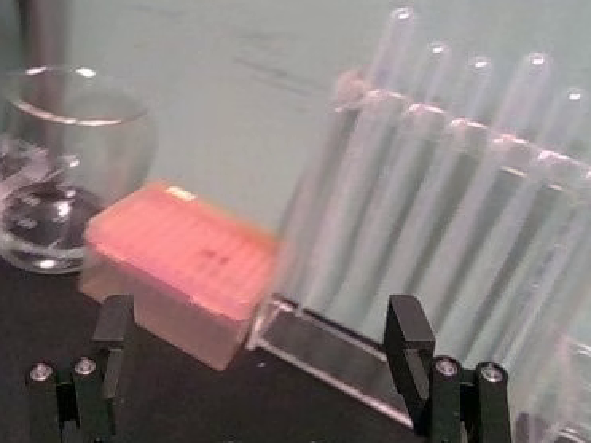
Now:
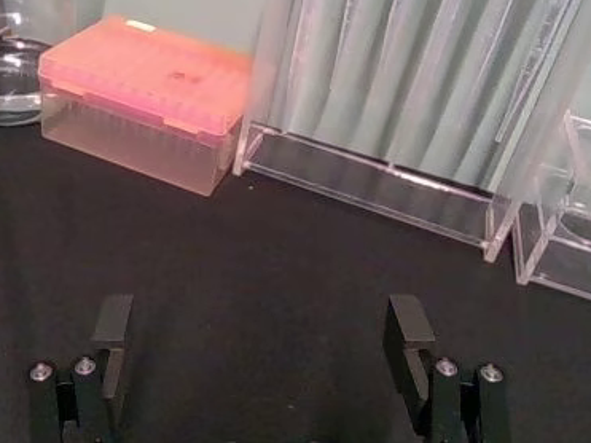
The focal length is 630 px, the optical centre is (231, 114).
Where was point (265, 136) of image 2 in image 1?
[280, 312]
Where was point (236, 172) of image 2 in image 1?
[250, 347]
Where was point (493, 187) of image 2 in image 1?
hidden
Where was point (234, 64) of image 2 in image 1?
[260, 244]
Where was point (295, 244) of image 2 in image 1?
[296, 433]
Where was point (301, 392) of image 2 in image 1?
out of view
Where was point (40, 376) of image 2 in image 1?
on the gripper
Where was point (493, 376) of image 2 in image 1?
on the gripper
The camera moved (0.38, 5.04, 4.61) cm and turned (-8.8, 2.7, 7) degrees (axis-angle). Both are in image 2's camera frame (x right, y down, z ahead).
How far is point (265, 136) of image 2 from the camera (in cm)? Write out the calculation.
Match in image 1: (280, 312)
Lens distortion: small
Corrected for the turn = (280, 312) rotated by (8.8, -2.7, -7) degrees = (266, 204)
Disparity in y = 204 - 136 = 68 px
Pixels from centre = 204 - 114 = 90 px
Depth = (focal length * move down - pixels from centre * move ahead) / disparity = (630 * 5.04 - 90 * 4.61) / 68 = (3175.2 - 414.9) / 68 = 2760.3 / 68 = 40.6 cm
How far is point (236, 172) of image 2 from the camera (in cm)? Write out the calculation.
Match in image 1: (250, 347)
Lens distortion: small
Corrected for the turn = (250, 347) rotated by (8.8, -2.7, -7) degrees = (241, 240)
Disparity in y = 240 - 172 = 68 px
Pixels from centre = 240 - 114 = 126 px
Depth = (focal length * move down - pixels from centre * move ahead) / disparity = (630 * 5.04 - 126 * 4.61) / 68 = (3175.2 - 580.86) / 68 = 2594.34 / 68 = 38.2 cm
